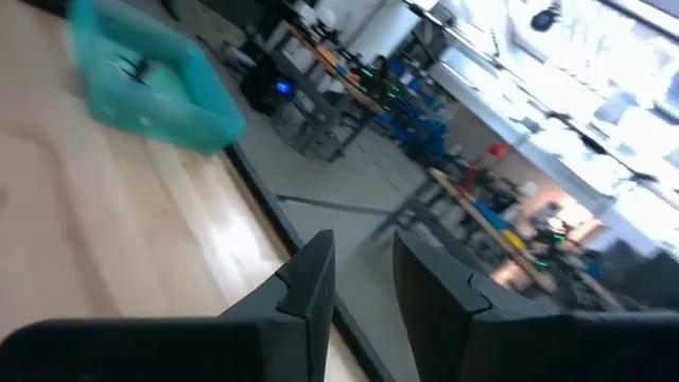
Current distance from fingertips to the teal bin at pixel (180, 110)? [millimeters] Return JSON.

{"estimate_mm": 389}

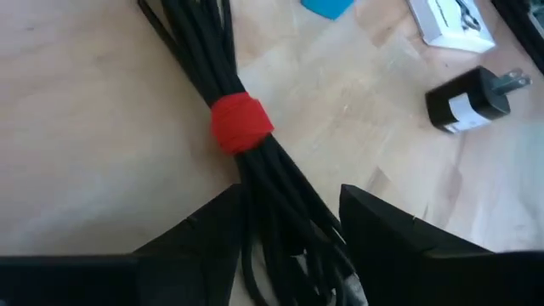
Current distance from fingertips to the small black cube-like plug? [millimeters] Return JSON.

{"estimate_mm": 148}

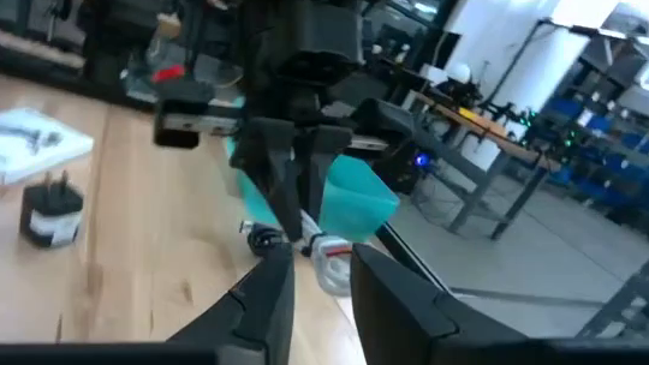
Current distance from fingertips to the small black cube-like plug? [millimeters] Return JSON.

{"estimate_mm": 244}

